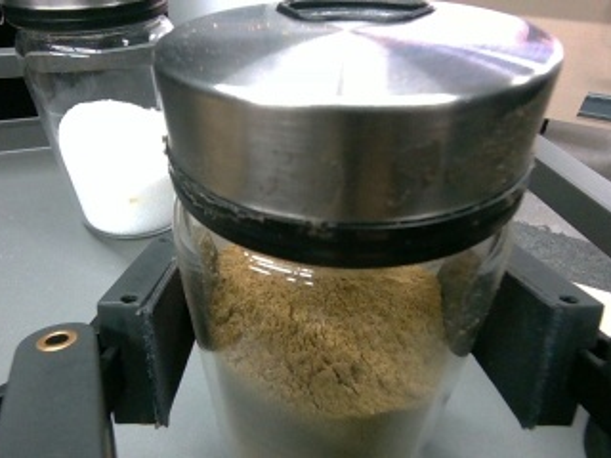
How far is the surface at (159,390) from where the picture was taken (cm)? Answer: 7.1 centimetres
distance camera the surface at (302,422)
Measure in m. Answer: 0.066 metres
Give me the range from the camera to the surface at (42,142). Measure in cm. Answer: 27.7 centimetres
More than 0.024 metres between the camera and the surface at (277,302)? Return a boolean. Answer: true
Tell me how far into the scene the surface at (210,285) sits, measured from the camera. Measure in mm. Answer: 60 millimetres
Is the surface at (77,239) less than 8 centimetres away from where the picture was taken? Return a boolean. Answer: false
